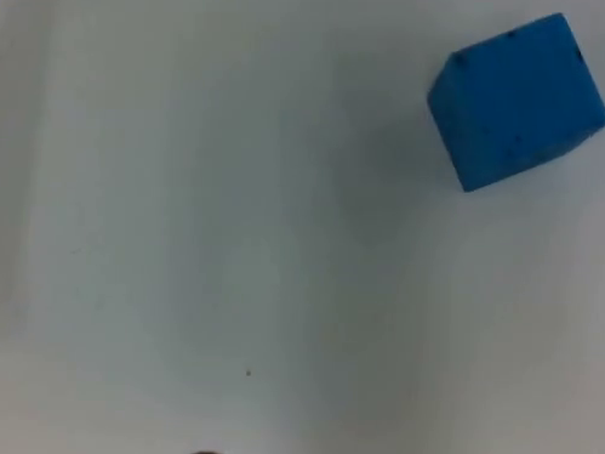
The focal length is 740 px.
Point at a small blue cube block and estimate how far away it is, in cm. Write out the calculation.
Position in the image: (515, 101)
Edges: (441, 131), (589, 70)
Size in the image = sqrt((589 - 441)**2 + (131 - 70)**2) = 160 px
Actual size ~ 6.6 cm
Distance = focal length * actual size / size in the image = 740 * 6.6 / 160 = 30.5 cm
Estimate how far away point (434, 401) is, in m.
0.335
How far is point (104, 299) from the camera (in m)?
0.347
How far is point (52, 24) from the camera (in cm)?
36.4
